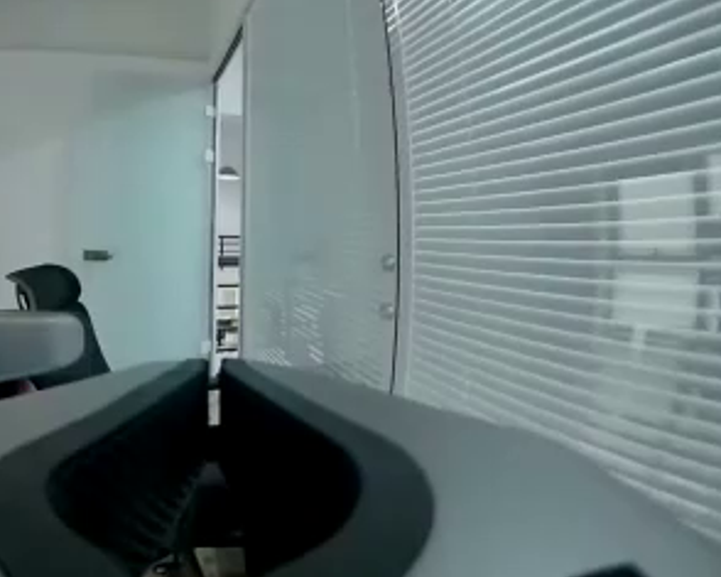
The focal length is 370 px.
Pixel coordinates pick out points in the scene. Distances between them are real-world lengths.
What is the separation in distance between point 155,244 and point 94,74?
136.9 centimetres

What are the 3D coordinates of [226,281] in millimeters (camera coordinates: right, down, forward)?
(-965, -26, 2654)

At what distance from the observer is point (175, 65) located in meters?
2.180

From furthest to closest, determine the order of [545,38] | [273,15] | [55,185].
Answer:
[55,185], [273,15], [545,38]

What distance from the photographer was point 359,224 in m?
0.908

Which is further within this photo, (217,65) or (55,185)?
(217,65)

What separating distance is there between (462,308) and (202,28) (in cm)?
292.6

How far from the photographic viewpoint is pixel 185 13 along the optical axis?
2.160 m

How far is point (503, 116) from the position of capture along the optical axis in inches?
21.67

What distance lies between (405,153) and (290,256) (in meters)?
0.638

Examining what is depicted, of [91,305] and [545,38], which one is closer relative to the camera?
[545,38]

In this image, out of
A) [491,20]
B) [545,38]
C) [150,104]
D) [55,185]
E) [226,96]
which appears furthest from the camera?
[226,96]

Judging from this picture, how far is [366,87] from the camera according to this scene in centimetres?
82.6

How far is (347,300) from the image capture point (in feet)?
3.168

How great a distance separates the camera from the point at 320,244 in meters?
1.076

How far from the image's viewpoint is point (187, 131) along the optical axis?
7.567ft

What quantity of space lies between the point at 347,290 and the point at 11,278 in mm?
931

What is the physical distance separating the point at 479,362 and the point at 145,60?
283.6 cm

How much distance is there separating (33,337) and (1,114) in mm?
2876

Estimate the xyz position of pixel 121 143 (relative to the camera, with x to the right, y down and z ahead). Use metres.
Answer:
(-1.623, -0.955, 2.053)

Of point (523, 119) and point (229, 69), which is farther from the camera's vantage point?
point (229, 69)

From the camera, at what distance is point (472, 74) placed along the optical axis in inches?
22.84

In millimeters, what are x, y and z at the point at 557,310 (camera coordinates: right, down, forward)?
(265, 38, 524)
